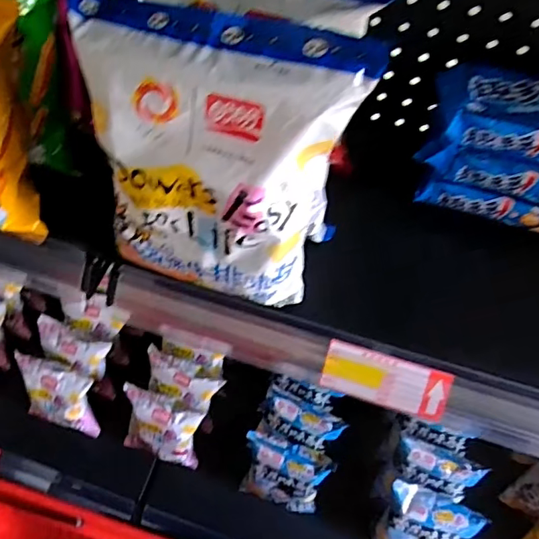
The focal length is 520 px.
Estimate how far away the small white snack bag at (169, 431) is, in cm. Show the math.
Edge pixels: (123, 387), (205, 417)
True size ≈ 14.6 cm
Size in the image = √((205 − 123)² + (417 − 387)²) = 87 px
Depth = focal length × true size ÷ size in the image = 520 × 14.6 ÷ 87 = 87.3 cm
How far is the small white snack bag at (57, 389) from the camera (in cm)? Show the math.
Edge pixels: (15, 352), (97, 437)
True size ≈ 20.4 cm
Size in the image = √((97 − 15)² + (437 − 352)²) = 118 px
Depth = focal length × true size ÷ size in the image = 520 × 20.4 ÷ 118 = 89.9 cm
